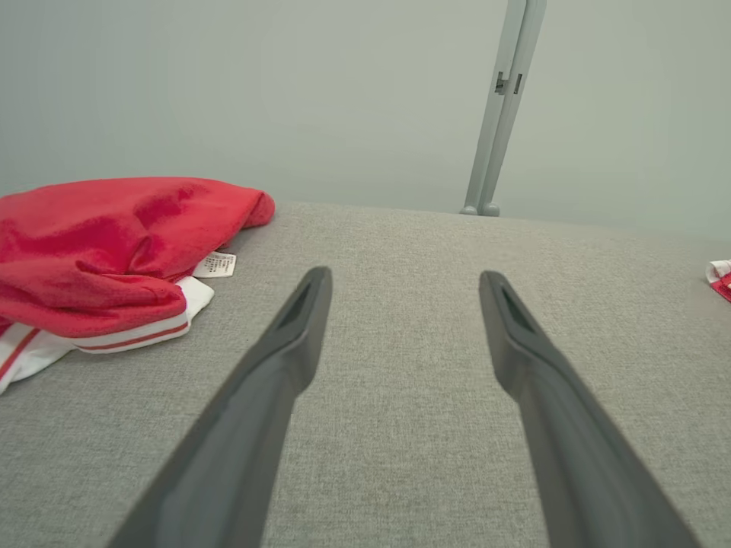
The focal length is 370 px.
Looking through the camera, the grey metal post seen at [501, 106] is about 64cm away.
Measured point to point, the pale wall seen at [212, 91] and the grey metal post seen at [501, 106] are 50cm apart.
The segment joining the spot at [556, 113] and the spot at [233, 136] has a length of 59cm.
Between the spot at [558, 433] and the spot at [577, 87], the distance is 76cm.
